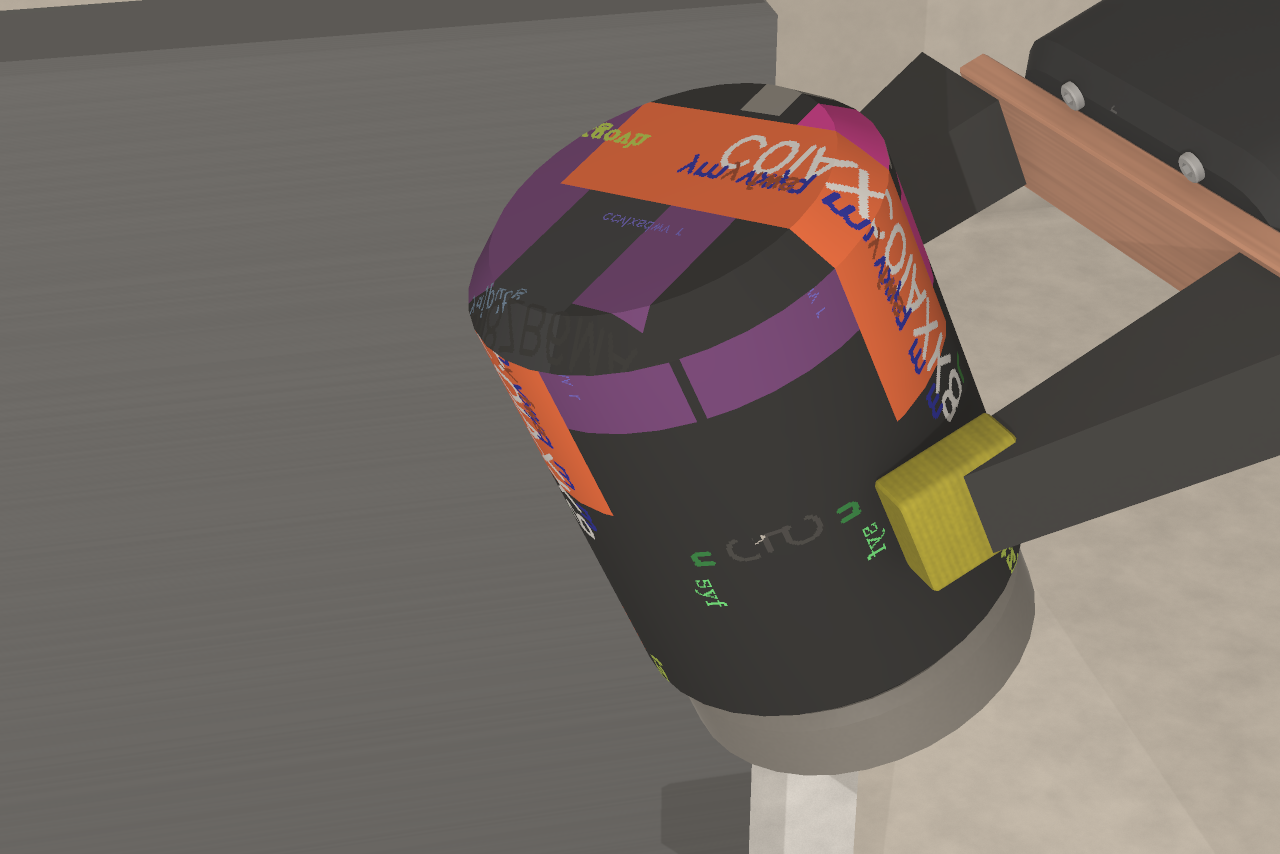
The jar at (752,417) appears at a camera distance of 32.8 centimeters.
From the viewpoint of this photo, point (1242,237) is 34.8 centimeters away.
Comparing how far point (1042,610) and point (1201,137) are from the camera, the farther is point (1042,610).
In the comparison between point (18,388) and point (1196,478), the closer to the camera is point (1196,478).
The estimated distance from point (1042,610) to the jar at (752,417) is 213.3 centimeters.
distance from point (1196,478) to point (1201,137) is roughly 5.6 centimeters
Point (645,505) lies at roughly 34.2 centimeters from the camera.
